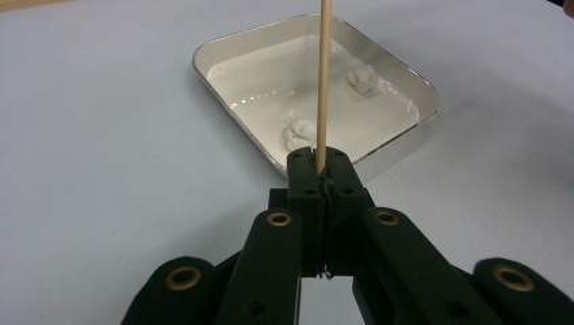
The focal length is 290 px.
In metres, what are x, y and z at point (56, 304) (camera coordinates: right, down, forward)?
(-0.105, 0.064, 0.133)

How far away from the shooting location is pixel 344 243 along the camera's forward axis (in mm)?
79

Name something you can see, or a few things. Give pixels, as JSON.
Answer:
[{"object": "skewer", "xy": [324, 75]}]

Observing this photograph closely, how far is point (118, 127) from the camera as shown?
0.641 feet

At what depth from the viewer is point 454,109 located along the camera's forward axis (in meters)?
0.246

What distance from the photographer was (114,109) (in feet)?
0.671

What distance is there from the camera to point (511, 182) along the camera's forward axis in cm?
20.6

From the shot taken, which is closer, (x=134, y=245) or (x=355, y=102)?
(x=134, y=245)

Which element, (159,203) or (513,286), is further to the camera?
(159,203)

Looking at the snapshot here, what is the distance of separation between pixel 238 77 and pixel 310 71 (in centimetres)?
6.2

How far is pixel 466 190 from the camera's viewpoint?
0.647ft

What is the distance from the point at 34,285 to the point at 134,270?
0.142ft

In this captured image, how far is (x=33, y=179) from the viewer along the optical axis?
16.7 cm

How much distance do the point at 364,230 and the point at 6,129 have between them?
23.0cm

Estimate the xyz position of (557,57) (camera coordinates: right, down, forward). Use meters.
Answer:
(0.291, -0.113, 0.315)

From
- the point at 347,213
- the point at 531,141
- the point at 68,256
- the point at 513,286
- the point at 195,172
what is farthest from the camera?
the point at 531,141

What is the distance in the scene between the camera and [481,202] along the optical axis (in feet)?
0.632

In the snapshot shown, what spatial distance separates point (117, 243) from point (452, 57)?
326mm
